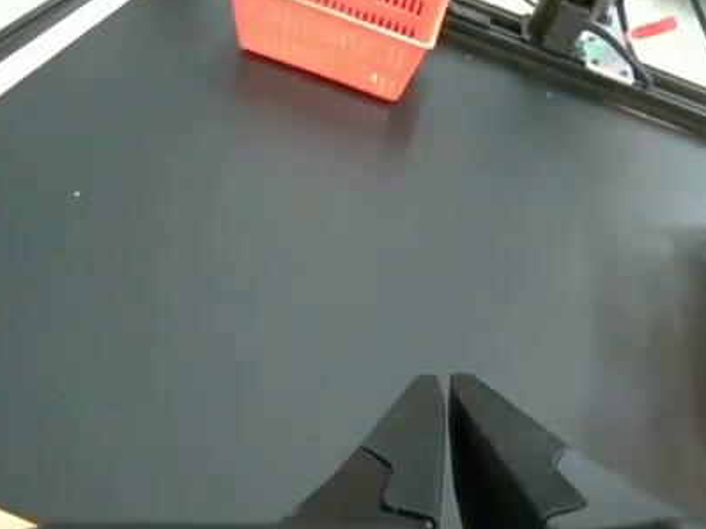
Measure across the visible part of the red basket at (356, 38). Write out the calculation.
Real size ≈ 14.4 cm
Edges: (241, 46), (432, 46)
Apparent size = 432 - 241 = 191 px
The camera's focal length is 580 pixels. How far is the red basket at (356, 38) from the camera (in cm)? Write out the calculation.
Depth = focal length · real size / apparent size = 580 · 14.4 / 191 = 43.7 cm
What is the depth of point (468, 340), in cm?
32.0
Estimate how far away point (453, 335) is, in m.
0.319
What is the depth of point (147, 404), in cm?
25.0
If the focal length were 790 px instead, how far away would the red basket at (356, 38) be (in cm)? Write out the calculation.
Depth = focal length · real size / apparent size = 790 · 14.4 / 191 = 59.6 cm
